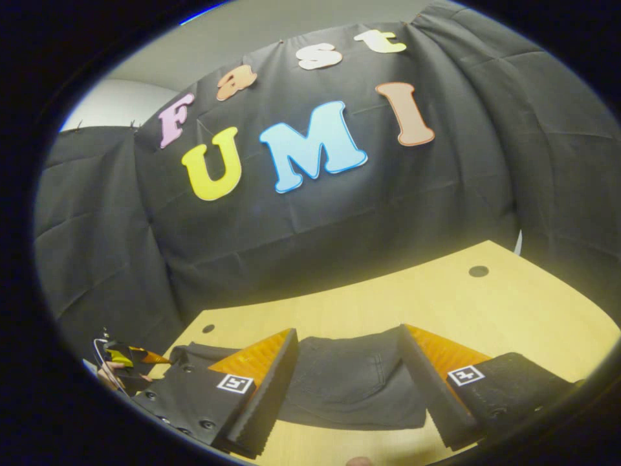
The distance between the lens and the spot at x=429, y=171 is 60 cm.
Out of the spot at x=405, y=239 and the spot at x=393, y=353, the one further from the camera is the spot at x=405, y=239.
Compared with the spot at x=232, y=315, the spot at x=198, y=146 is farther from the lens by 10 cm.
The spot at x=449, y=111 has a depth from the camera of 51 cm.
The distance of the spot at x=393, y=353 from the spot at x=438, y=359 is about 24 cm.
